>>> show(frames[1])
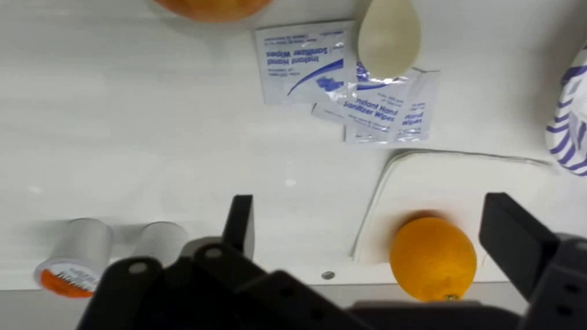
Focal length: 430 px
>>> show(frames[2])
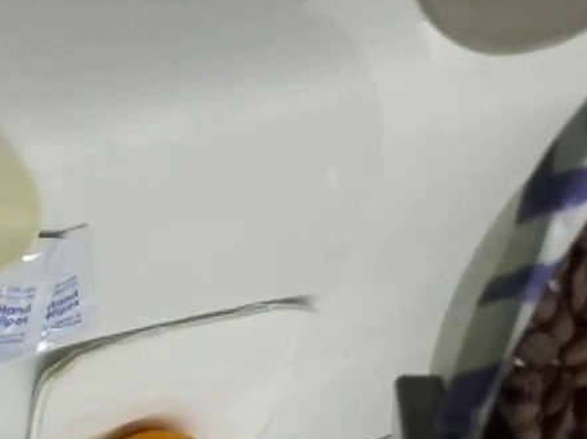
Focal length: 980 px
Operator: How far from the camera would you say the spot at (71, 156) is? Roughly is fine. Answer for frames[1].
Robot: Somewhere near 11 inches.
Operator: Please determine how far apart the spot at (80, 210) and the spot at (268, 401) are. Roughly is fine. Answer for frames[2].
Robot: Around 7 inches.
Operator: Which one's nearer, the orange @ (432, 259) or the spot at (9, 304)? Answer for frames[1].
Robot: The orange @ (432, 259) is closest.
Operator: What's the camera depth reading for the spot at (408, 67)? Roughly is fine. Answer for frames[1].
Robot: I'd estimate 10 inches.
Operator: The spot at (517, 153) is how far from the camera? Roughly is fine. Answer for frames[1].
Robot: Estimated at 12 inches.
